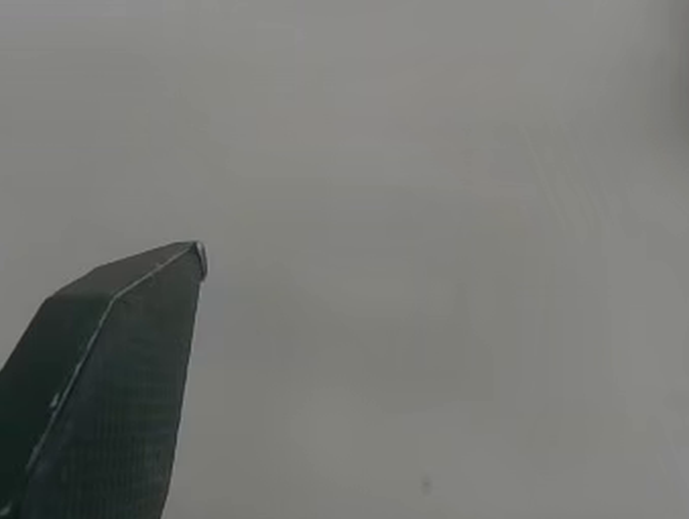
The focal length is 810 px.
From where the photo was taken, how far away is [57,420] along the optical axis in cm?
6.3

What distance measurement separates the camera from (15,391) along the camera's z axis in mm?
65

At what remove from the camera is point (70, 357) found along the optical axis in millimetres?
68

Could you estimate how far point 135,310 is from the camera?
0.079 m

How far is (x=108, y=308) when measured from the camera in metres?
0.074

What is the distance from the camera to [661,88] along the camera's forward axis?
172 mm
